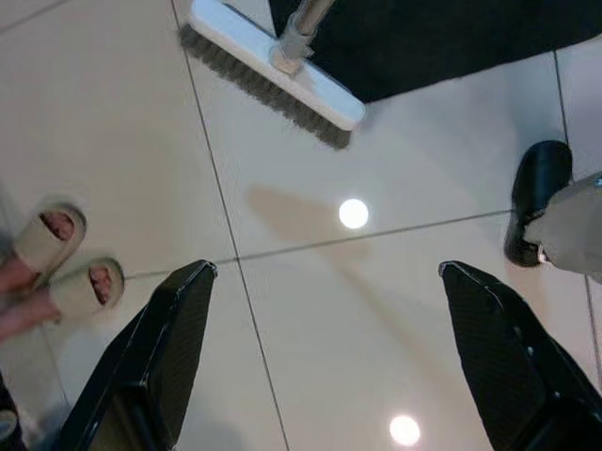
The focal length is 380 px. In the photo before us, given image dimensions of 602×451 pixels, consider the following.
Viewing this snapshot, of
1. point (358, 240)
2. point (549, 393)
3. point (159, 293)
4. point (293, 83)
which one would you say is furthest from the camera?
point (358, 240)

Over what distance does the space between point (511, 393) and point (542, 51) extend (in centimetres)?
60.8

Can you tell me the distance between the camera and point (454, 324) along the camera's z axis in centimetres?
10.9

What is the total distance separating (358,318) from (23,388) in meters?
0.79

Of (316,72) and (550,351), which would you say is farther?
(316,72)

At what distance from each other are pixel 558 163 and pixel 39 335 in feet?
3.37

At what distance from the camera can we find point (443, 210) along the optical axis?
23.57 inches

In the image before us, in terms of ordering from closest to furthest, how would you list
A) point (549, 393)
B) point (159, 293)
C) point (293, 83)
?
point (549, 393), point (159, 293), point (293, 83)

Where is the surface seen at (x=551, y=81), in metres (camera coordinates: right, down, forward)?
(0.348, -0.200, 0.535)

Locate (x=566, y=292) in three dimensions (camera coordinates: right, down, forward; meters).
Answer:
(0.401, 0.106, 0.581)

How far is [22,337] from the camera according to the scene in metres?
0.84

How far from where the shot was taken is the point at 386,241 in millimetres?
627

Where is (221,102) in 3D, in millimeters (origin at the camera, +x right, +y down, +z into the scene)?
(-139, -205, 648)

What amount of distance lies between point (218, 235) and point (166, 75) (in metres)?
0.30

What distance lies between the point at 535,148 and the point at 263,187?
16.34 inches

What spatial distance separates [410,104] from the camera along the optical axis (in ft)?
1.90

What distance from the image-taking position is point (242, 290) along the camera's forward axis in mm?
703

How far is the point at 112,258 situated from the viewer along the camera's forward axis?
0.76m

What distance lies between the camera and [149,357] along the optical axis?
0.07 m

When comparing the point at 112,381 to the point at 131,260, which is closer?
the point at 112,381

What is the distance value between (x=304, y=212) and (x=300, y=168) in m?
0.07

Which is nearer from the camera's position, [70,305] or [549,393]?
[549,393]

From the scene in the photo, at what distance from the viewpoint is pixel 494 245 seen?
23.30 inches
